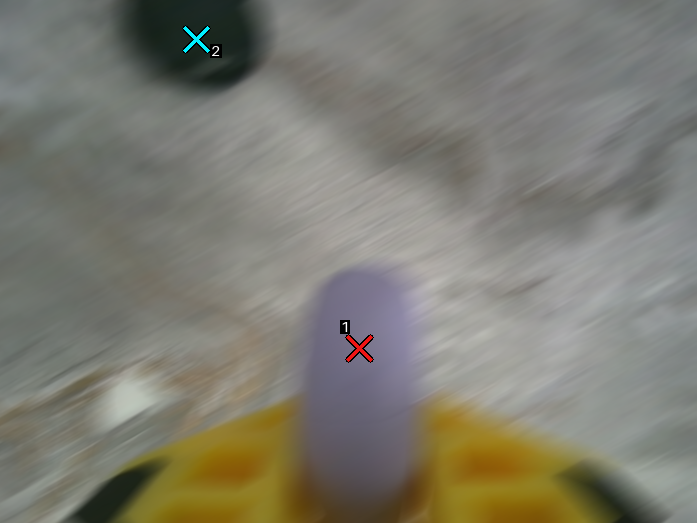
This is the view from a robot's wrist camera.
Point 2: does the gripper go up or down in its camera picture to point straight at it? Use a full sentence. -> In the wrist camera image, pointing straight at point 2 requires the gripper to move up.
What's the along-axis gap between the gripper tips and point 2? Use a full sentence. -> Only counting the approach direction, point 2 is forward of the fingertip plane by 10 centimeters.
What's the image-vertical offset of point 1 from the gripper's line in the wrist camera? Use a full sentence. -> In the wrist view, the vertical jog that puts the tool tip in line with point 1 is 3 centimeters up.
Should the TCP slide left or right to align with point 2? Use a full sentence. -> To bring the tool in line with point 2, nudge it left.
